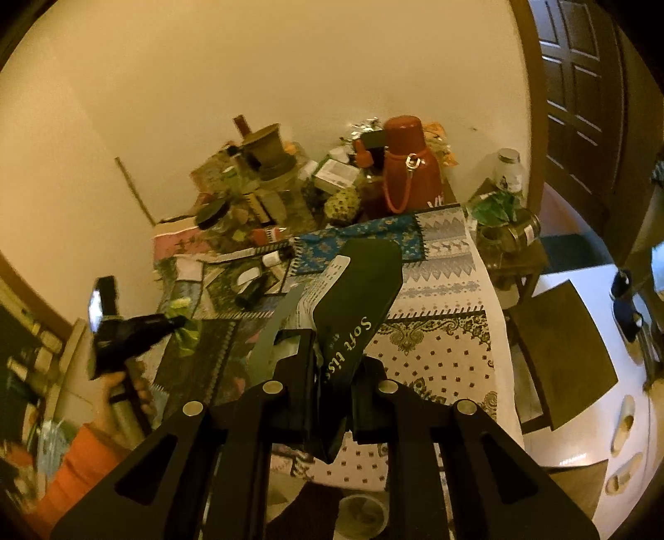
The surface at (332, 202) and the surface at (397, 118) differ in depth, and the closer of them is the surface at (397, 118).
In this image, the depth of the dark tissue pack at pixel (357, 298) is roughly 99 millimeters.
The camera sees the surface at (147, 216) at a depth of 958 millimeters.
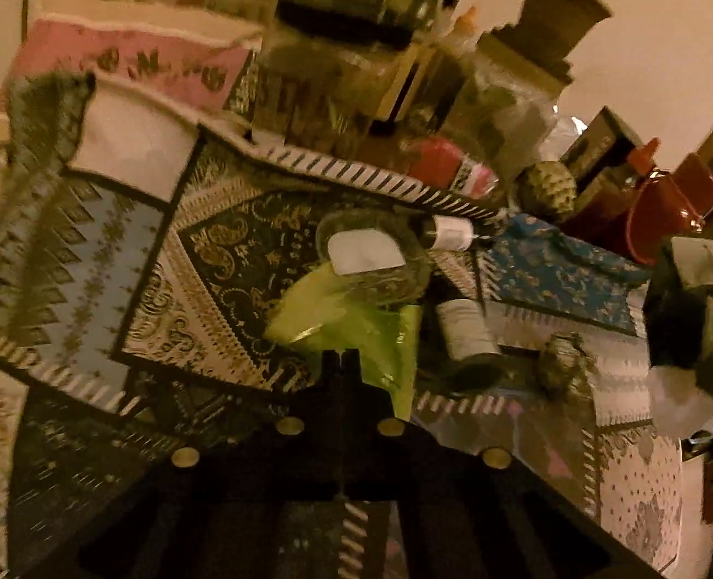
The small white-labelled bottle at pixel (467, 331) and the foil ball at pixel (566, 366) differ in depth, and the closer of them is the small white-labelled bottle.
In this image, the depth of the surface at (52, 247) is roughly 152 millimeters.
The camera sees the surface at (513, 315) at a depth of 270 millimeters.
